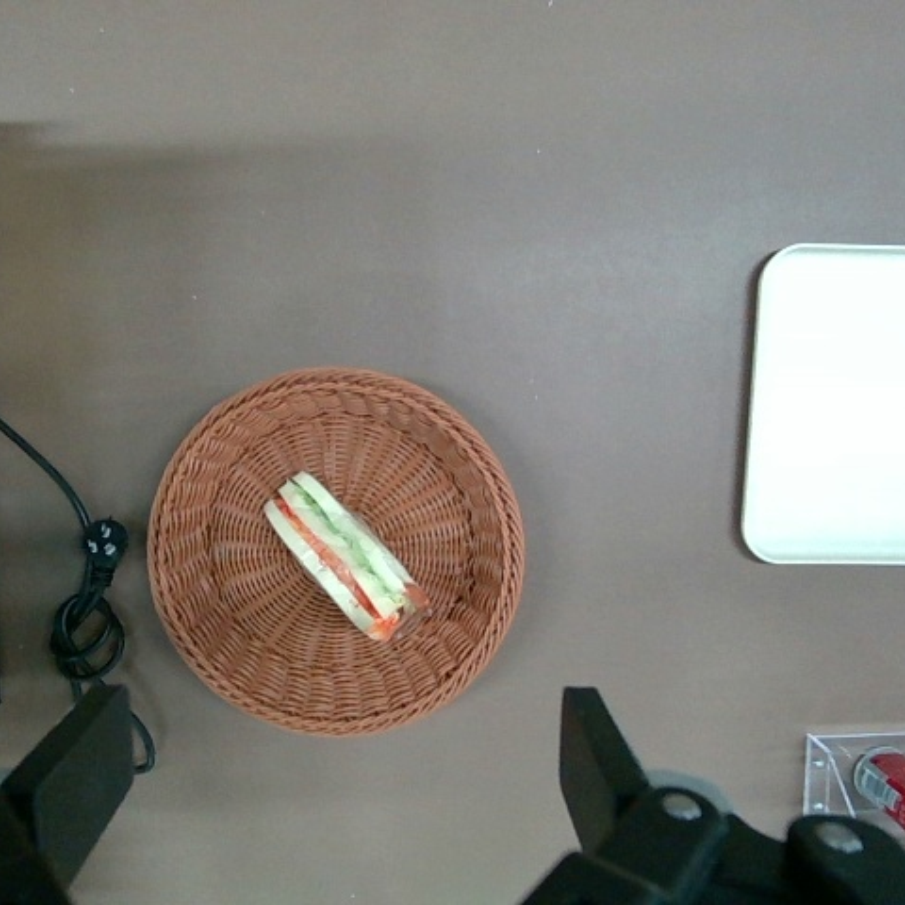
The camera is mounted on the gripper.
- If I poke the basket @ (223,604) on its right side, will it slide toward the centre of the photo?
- No
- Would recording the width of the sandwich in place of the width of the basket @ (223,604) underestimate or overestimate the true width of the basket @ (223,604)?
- Underestimate
